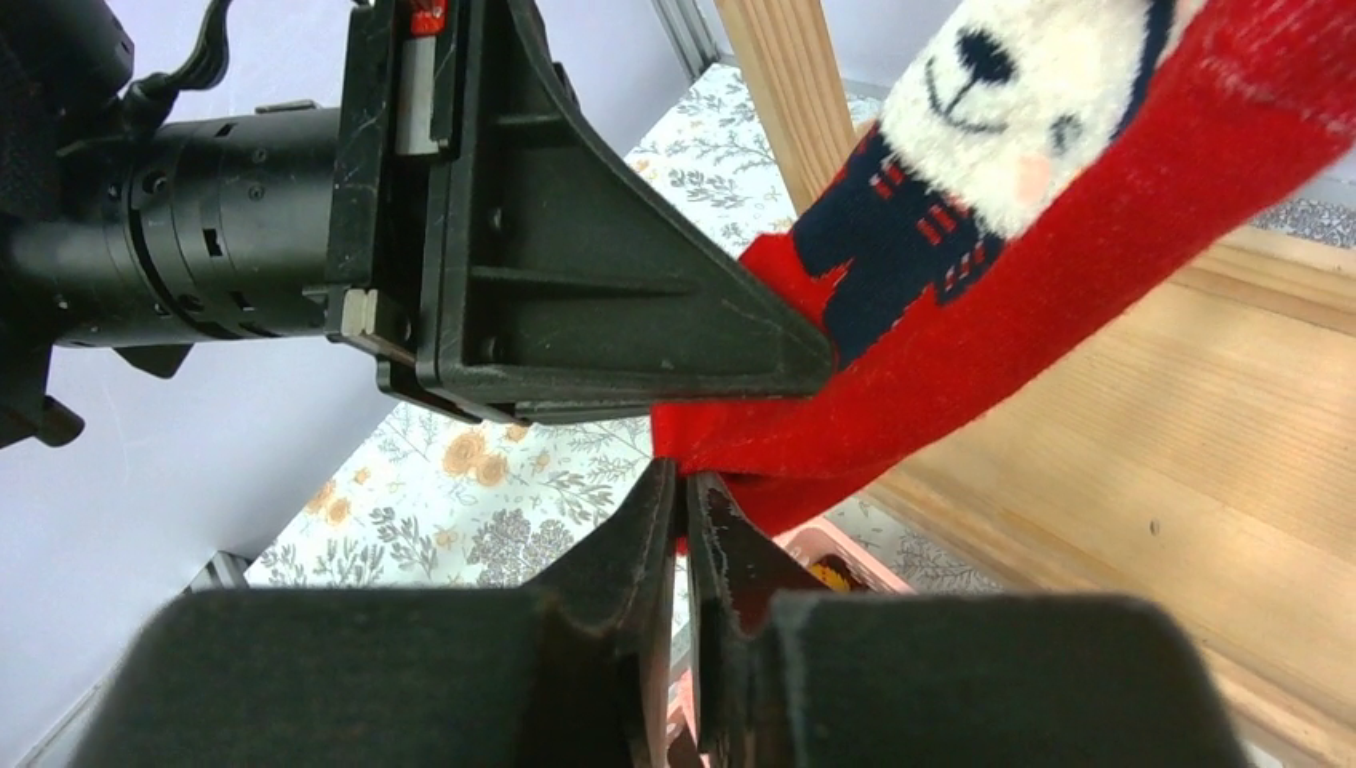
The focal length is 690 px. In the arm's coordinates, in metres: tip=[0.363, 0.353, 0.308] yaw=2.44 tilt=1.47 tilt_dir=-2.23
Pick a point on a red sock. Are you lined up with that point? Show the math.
Red sock: at (963, 311)
Where the gripper would land, going straight down: (901, 701)
Gap right in the picture ≈ 0.062 m
Gap up in the picture ≈ 0.007 m
Picture right, in the arm's axes = (cos(yaw), sin(yaw)) = (cos(2.44), sin(2.44)) = (-0.764, 0.645)
Picture up, in the arm's axes = (-sin(yaw), cos(yaw)) = (-0.645, -0.764)
Move = gap right × picture right + gap up × picture up = 0.062 × (-0.764, 0.645) + 0.007 × (-0.645, -0.764) = (-0.052, 0.035) m
New position = tip + move = (0.363, 0.353) + (-0.052, 0.035) = (0.311, 0.388) m
Length of the move = √((-0.052)² + 0.035²) = 0.063 m
Lined up (within 0.02 m)? 0.063 ≥ 0.02, so no
